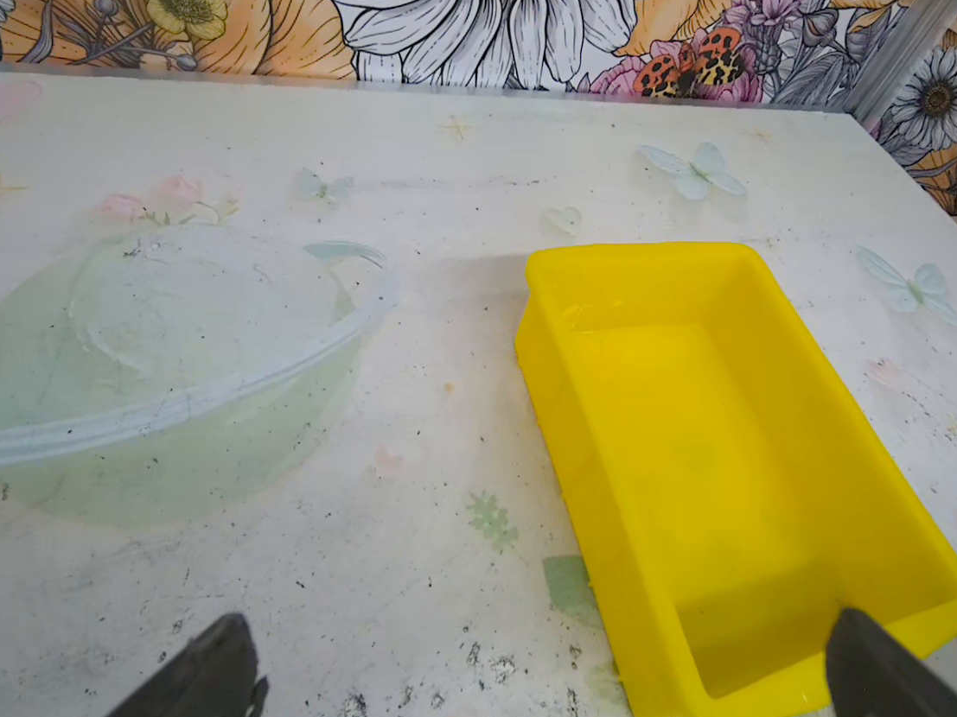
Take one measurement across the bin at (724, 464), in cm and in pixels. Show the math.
Actual span ≈ 25.5 cm
Edge pixels: (674, 243), (823, 707)
Span in the image = sqrt((823 - 674)^2 + (707 - 243)^2) = 487 px
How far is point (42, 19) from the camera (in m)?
0.450
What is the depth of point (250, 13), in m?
0.492
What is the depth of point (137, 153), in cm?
41.5
